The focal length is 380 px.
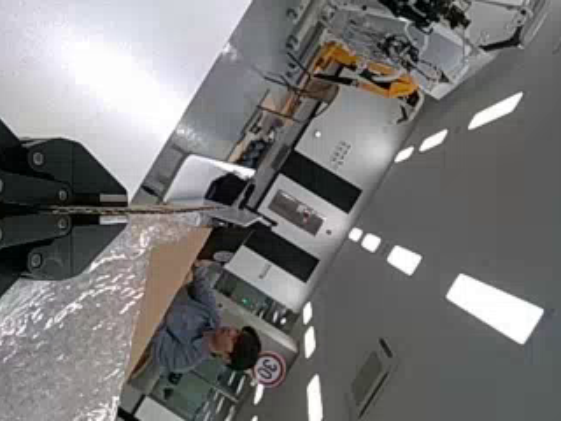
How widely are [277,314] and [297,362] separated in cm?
301.6

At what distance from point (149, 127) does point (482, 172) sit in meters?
4.850

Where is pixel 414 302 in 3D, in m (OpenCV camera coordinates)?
(1.516, 1.043, 4.286)

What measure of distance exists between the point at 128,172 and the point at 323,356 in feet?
20.815

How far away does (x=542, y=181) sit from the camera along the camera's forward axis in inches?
128.81

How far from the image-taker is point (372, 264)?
22.450 ft

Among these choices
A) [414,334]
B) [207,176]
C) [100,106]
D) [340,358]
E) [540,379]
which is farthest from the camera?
[340,358]

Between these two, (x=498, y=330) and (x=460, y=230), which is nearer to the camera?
(x=498, y=330)

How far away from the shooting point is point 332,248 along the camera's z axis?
35.123ft

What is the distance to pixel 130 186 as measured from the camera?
53.8 cm

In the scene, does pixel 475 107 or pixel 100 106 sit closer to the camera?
pixel 100 106

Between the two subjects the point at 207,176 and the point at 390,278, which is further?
the point at 390,278

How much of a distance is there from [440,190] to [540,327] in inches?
139.33

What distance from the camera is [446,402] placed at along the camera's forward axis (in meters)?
2.799

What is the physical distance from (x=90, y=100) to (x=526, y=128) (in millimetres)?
4797

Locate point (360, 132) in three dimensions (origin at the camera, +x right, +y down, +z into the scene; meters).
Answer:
(2.191, -2.144, 10.417)

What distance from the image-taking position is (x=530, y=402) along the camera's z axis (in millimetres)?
2125

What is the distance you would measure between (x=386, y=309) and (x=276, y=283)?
6.251m

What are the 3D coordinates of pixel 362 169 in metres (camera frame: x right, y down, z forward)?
(2.224, -1.124, 10.359)

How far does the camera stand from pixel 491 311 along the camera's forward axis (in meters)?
2.843

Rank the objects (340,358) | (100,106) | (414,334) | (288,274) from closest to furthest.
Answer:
1. (100,106)
2. (414,334)
3. (340,358)
4. (288,274)

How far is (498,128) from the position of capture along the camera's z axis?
4.856 meters

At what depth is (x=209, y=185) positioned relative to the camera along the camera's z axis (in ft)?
4.552
